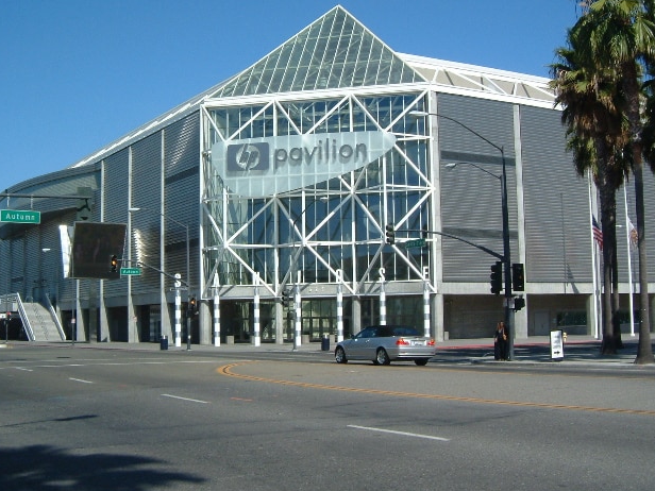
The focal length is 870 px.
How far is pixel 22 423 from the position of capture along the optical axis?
15.7 meters

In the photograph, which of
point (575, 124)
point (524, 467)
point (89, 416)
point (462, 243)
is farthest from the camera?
point (462, 243)

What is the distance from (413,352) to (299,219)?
3330 cm

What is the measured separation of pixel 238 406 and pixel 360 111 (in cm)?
4815

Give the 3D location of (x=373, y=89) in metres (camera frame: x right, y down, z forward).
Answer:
(3.38, -11.37, 63.27)

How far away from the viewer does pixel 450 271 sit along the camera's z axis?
62.7 metres

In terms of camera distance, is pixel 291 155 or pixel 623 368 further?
pixel 291 155

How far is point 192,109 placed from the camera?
2674 inches

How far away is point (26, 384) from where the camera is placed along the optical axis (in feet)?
81.1

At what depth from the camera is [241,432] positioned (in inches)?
545

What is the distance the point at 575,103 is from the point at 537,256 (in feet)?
111

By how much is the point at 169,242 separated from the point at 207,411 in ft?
187

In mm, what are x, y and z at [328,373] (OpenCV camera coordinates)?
(17, 4080, 27947)

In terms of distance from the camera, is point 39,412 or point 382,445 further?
point 39,412

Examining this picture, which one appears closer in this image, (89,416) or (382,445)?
(382,445)

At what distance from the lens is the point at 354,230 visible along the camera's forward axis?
63.2 metres

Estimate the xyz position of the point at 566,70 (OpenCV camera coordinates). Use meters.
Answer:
(9.92, -7.27, 35.96)

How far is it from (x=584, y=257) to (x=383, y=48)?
22892mm

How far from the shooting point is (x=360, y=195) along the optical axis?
63373mm

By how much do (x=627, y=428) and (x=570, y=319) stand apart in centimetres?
6011

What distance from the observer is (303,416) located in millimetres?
15870

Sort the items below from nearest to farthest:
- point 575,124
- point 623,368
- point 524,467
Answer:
1. point 524,467
2. point 623,368
3. point 575,124

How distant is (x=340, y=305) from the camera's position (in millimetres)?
61075
